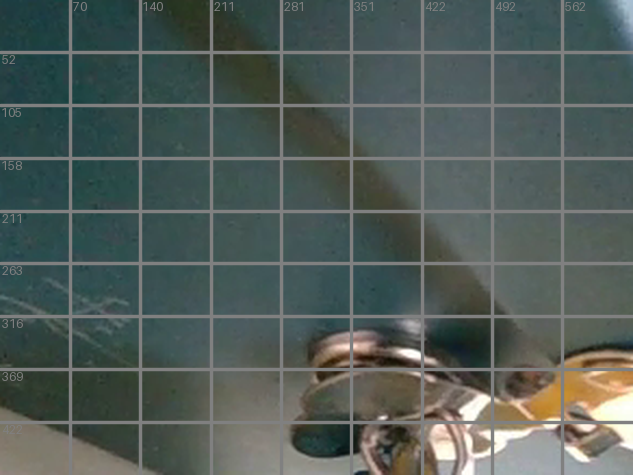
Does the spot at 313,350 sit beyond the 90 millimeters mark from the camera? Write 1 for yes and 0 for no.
0

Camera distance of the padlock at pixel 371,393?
68 millimeters

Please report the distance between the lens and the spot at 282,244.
56 millimeters

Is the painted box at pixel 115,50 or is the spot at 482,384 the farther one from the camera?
the spot at 482,384

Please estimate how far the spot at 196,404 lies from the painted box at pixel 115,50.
48 millimeters

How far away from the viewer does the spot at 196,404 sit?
84 millimeters

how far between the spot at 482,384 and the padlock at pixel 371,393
9 millimeters

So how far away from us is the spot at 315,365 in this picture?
69 millimeters

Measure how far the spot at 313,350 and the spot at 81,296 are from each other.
19 millimeters

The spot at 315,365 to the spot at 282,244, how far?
16 millimeters

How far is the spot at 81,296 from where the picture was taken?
67 millimeters

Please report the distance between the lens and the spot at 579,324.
57 millimeters

